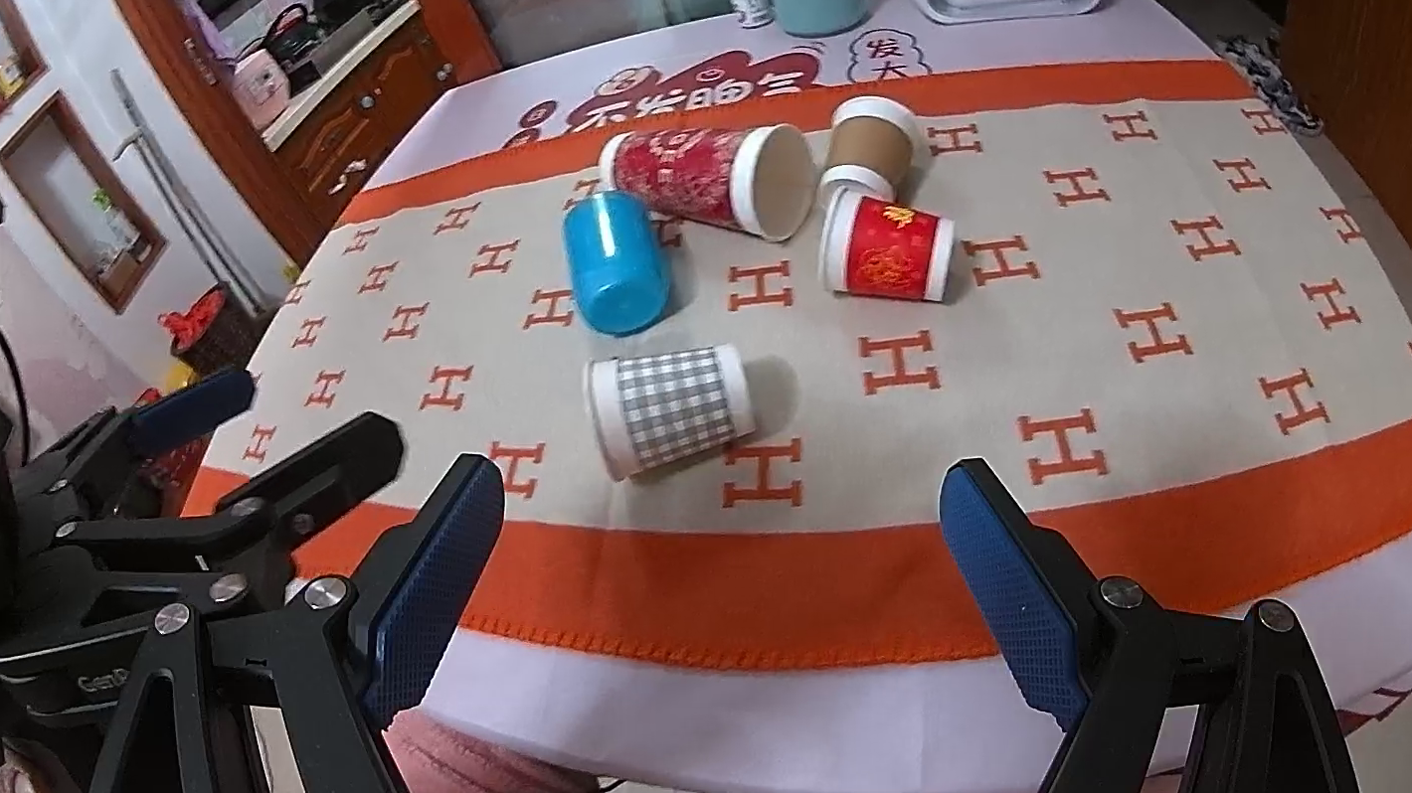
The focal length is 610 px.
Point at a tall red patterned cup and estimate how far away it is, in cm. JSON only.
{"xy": [753, 178], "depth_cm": 41.4}
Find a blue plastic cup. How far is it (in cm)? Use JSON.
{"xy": [620, 281], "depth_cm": 41.2}
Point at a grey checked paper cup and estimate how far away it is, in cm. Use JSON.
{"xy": [670, 406], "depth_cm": 32.6}
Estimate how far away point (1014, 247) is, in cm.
40.1
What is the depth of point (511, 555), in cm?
34.8
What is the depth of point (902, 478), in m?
0.319
